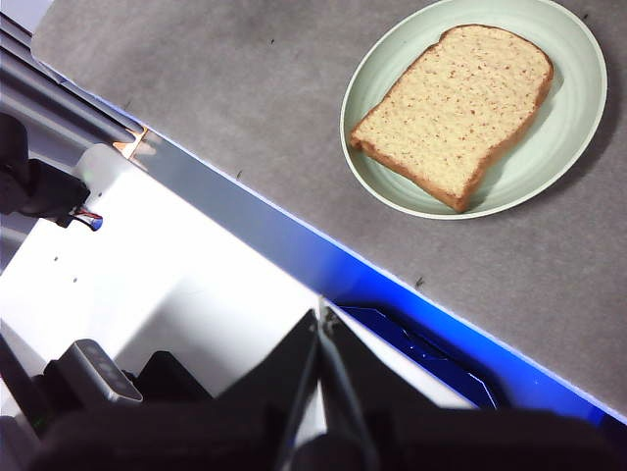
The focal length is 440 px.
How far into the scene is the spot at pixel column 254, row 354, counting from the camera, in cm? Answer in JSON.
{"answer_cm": 38.1}
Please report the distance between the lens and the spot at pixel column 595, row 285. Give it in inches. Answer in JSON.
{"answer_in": 11.5}
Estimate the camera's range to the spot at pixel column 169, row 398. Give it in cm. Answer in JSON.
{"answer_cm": 38.6}
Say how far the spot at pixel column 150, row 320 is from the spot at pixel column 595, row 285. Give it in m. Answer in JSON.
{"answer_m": 0.381}
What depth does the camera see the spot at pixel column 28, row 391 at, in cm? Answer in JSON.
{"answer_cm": 32.7}
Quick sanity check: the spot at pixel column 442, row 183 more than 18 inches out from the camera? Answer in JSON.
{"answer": false}
